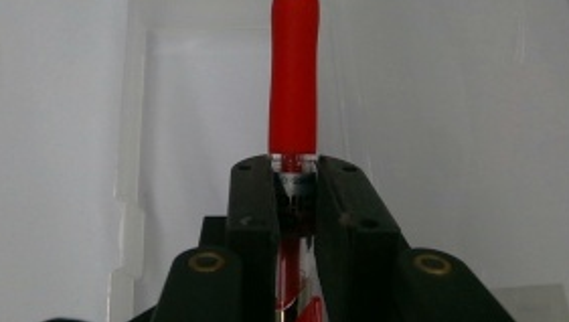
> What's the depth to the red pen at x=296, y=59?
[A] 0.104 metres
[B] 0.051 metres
[A]
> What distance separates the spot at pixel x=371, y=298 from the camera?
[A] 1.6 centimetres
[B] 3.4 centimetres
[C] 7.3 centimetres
[C]
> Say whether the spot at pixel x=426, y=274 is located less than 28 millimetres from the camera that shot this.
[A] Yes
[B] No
[B]
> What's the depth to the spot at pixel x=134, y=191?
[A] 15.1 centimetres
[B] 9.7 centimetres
[A]
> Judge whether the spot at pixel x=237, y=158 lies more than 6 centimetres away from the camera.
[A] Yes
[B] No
[A]
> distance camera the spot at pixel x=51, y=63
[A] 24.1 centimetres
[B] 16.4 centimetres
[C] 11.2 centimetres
[B]
